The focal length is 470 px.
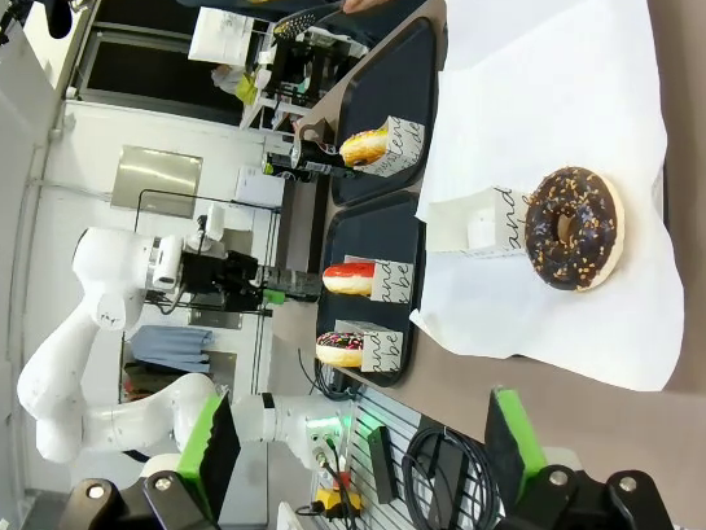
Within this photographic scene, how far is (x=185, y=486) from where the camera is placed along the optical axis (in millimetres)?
92

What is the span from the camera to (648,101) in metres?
0.262

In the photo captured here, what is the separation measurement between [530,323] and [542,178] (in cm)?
11.7

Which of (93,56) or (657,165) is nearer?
(657,165)

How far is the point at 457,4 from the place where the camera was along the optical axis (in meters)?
0.486

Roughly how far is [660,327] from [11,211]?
13.511ft

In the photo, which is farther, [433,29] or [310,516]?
[310,516]

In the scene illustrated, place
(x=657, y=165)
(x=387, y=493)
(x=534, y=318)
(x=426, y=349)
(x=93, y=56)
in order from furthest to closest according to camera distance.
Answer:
1. (x=93, y=56)
2. (x=387, y=493)
3. (x=426, y=349)
4. (x=534, y=318)
5. (x=657, y=165)

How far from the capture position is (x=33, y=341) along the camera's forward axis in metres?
3.549

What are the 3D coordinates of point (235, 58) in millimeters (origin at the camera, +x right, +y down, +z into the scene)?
(-547, -971, 2034)

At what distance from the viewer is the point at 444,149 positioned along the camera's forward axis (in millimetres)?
477

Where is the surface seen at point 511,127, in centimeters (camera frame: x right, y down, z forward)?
(14.1, -12.2, 39.4)

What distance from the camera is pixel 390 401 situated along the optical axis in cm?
85.6

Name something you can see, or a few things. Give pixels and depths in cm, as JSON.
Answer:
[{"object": "chocolate donut", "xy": [574, 228], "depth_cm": 30.1}]

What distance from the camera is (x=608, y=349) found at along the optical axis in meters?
0.284

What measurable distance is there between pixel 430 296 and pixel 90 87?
4346 millimetres

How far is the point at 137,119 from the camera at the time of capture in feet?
12.456

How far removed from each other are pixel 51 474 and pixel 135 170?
2.952m
